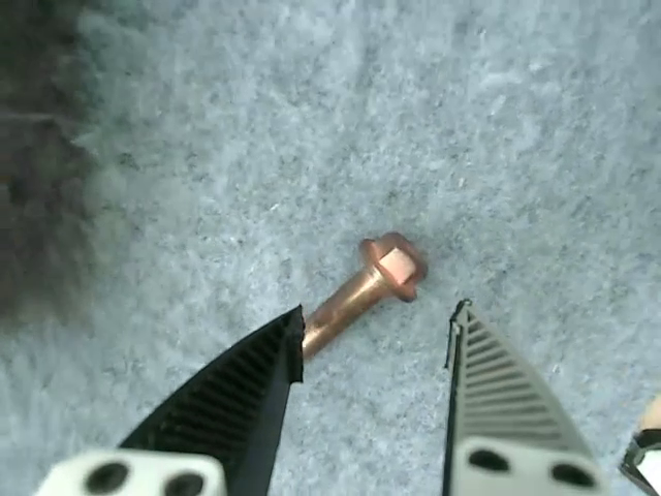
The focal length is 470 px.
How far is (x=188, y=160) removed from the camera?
11.2 cm

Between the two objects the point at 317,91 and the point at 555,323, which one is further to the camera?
the point at 555,323

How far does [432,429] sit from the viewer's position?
16.7cm

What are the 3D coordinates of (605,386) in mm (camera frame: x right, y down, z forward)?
(98, 49, 167)

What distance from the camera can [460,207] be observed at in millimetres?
127

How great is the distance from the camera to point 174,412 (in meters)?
0.089

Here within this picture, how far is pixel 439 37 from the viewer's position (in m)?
0.106

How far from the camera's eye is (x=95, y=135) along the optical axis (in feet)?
0.352

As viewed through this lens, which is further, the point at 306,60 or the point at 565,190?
the point at 565,190

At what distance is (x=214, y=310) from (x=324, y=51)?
0.075 meters

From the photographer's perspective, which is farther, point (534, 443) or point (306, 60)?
point (306, 60)

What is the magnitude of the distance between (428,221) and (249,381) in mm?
63

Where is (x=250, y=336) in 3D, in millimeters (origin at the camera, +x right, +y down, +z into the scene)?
(-20, 22, 115)

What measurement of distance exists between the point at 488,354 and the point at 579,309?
0.065 meters

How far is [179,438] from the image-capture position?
83mm

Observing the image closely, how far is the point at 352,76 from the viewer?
0.108 m

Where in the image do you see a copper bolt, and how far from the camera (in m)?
[377, 284], 0.126 m
